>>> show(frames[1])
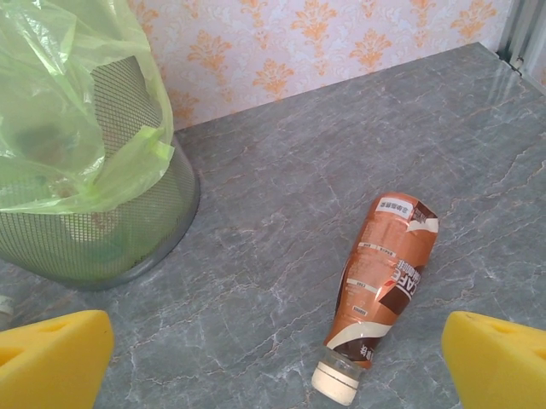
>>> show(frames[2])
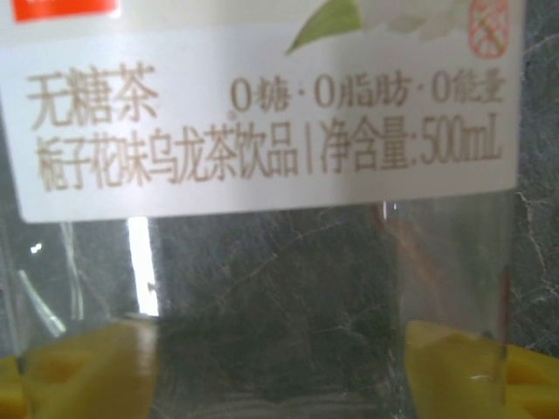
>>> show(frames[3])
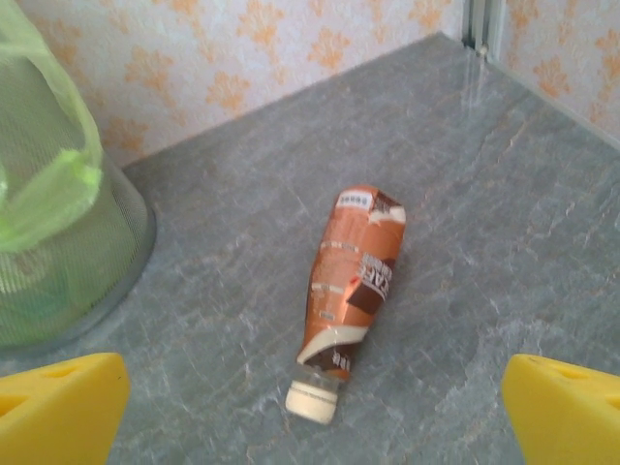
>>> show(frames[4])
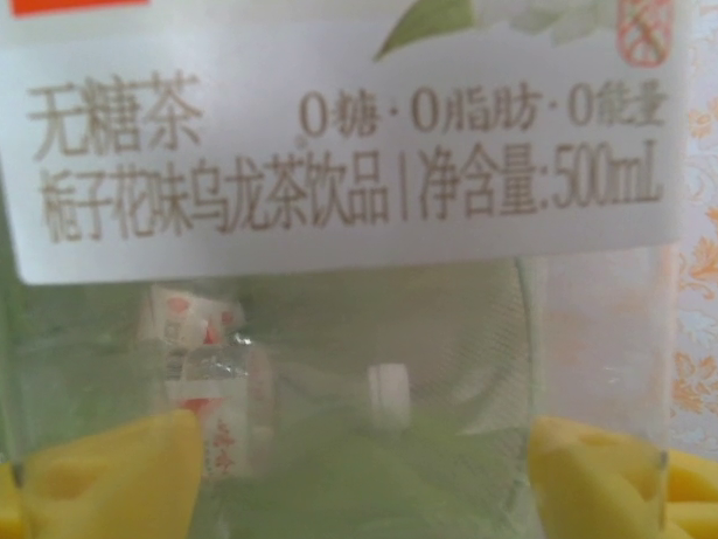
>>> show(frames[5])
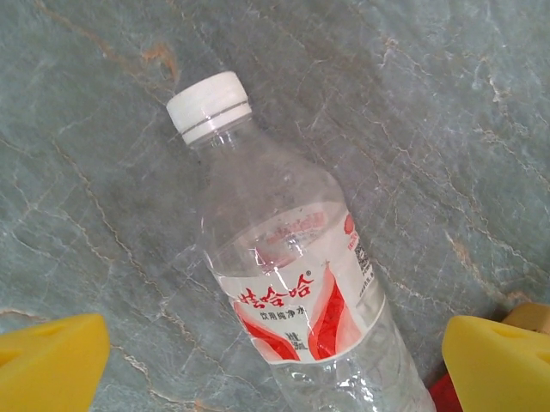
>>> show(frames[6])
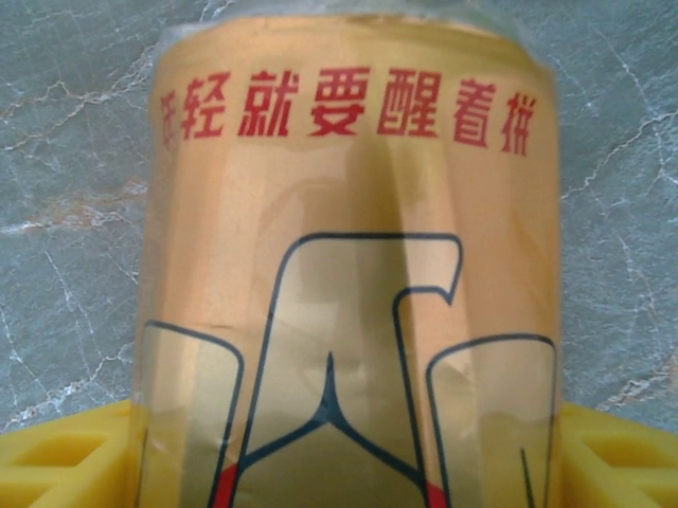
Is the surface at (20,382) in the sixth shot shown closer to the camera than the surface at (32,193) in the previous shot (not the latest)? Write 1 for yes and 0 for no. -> 1
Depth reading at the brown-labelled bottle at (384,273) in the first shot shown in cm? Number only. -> 24.8
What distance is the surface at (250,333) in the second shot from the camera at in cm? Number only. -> 9.2
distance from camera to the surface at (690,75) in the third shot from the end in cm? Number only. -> 19.8
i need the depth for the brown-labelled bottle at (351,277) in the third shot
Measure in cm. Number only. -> 25.5
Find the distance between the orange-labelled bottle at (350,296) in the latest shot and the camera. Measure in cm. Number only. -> 5.4
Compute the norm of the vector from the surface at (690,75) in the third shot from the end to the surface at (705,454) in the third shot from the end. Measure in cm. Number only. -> 24.3
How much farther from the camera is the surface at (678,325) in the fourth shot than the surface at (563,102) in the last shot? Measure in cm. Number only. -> 16.0
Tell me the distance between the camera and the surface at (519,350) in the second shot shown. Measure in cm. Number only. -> 7.1
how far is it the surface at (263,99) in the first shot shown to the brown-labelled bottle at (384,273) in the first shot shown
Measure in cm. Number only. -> 34.2
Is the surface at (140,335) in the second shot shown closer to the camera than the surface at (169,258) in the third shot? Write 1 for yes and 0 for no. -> 1
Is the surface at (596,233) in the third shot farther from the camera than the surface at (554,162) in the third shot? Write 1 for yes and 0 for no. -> 0
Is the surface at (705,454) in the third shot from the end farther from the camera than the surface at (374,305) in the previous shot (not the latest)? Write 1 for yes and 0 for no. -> 1
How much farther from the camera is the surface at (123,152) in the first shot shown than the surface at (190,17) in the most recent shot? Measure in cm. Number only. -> 13.8
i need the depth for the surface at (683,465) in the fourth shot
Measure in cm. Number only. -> 6.9
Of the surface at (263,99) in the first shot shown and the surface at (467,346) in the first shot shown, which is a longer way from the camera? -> surface at (263,99) in the first shot shown
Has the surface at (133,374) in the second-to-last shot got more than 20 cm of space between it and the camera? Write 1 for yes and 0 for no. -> 0
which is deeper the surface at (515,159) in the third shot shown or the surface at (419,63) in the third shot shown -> surface at (419,63) in the third shot shown
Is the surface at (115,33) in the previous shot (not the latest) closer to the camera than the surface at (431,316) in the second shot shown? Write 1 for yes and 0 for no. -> 0
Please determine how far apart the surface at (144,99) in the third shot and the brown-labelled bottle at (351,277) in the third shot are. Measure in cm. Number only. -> 36.8
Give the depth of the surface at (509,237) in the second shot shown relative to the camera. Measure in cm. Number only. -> 8.8
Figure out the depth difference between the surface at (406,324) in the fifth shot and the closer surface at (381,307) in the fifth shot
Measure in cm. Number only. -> 8.5
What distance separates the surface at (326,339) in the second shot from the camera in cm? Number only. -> 9.2
